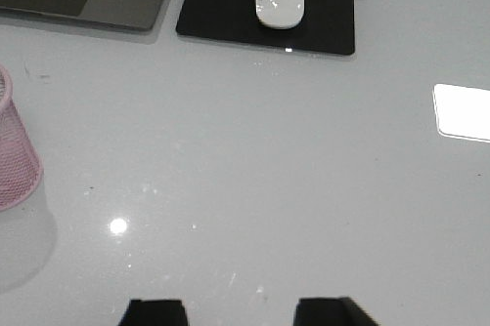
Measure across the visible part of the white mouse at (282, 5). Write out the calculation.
Actual span ≈ 5.6 cm
Edge pixels: (255, 5), (303, 5)
Span in the image = 303 − 255 = 48 px
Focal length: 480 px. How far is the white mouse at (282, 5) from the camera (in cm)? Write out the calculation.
Distance = focal length × actual span ÷ span in the image = 480 × 5.6 ÷ 48 = 56.0 cm
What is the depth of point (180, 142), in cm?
46.8
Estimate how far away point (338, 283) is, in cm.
39.0
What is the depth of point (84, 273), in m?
0.383
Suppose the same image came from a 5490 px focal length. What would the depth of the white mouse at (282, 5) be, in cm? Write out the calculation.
Distance = focal length × actual span ÷ span in the image = 5490 × 5.6 ÷ 48 = 640.5 cm
